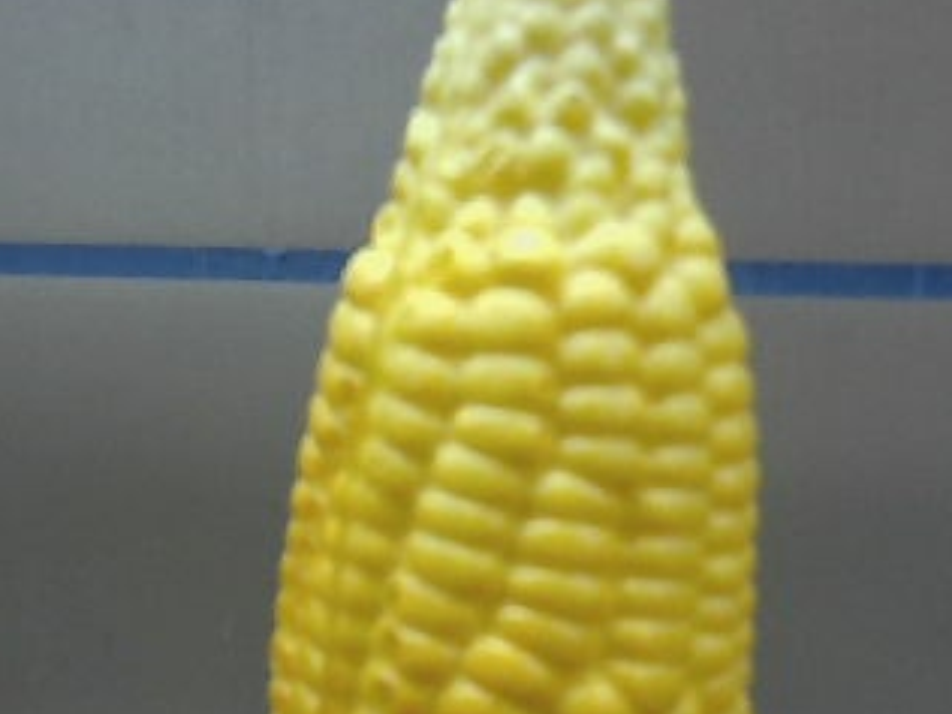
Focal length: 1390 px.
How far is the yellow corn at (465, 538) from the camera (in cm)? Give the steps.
Real size ≈ 4.2 cm
Endpoints: (291, 534), (752, 546)
Size in the image = √((752 − 291)² + (546 − 534)²) = 461 px
Distance from the camera = focal length × real size ÷ size in the image = 1390 × 4.2 ÷ 461 = 12.7 cm
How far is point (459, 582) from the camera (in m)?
0.117
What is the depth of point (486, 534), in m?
0.116
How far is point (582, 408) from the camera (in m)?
0.113
